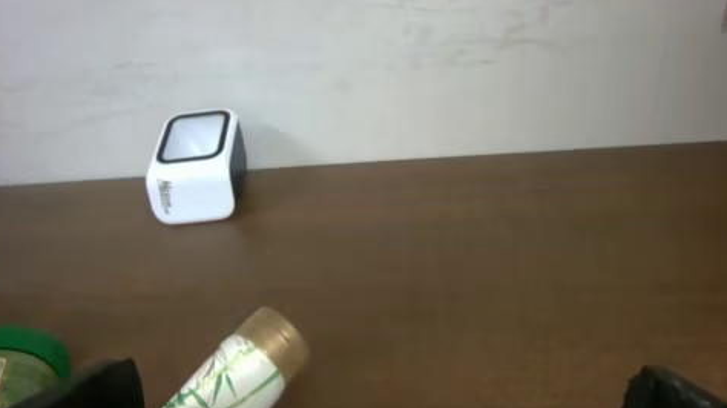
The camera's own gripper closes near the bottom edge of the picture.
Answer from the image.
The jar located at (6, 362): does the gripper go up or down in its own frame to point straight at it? It's down in the gripper's frame.
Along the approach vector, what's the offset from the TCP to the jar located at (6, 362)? About 14.6cm along the axis.
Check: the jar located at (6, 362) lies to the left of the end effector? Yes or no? Yes.
